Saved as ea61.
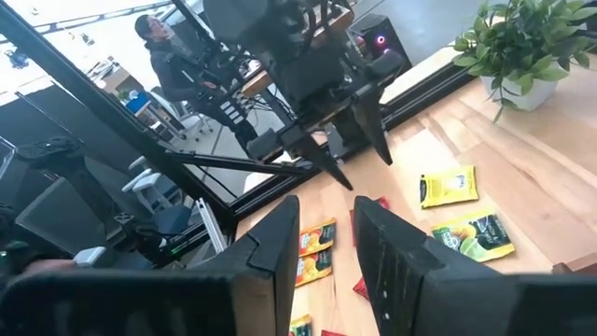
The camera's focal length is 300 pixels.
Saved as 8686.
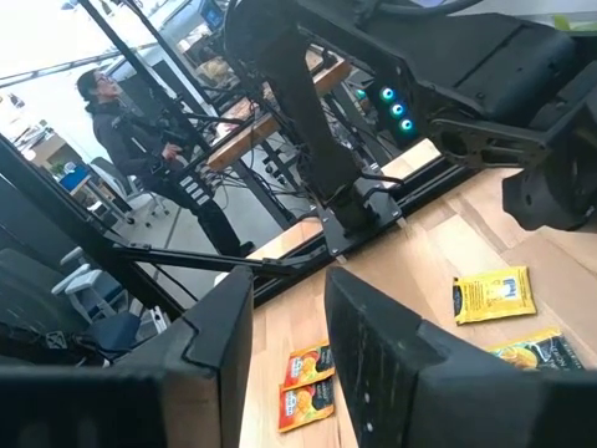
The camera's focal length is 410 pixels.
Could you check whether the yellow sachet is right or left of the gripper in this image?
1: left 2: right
2
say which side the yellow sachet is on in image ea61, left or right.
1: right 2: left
1
